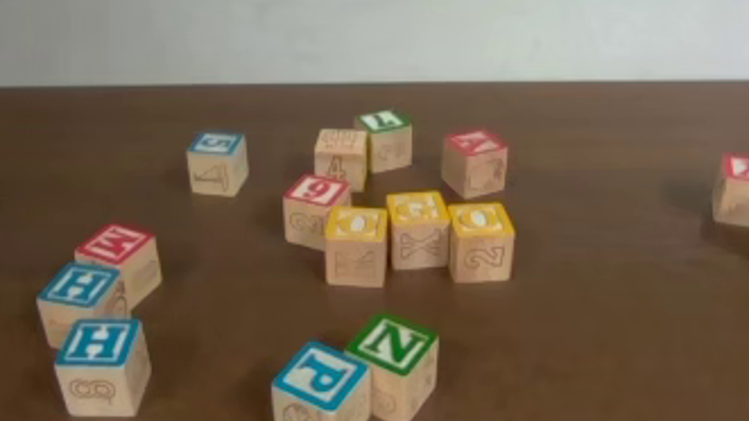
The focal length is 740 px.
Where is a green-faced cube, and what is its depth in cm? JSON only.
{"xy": [394, 345], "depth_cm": 30.9}
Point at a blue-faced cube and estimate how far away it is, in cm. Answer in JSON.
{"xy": [324, 381], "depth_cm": 29.2}
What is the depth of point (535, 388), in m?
0.326
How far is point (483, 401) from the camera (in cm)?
32.1
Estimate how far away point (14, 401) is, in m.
0.326
